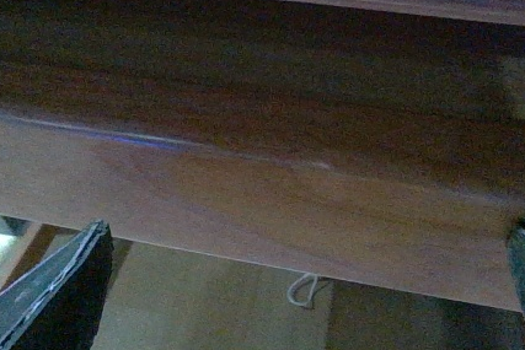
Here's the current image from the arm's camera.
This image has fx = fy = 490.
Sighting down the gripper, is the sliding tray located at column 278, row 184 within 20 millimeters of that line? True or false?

true

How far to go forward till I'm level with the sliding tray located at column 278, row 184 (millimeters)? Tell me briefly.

Estimated 11 millimeters.

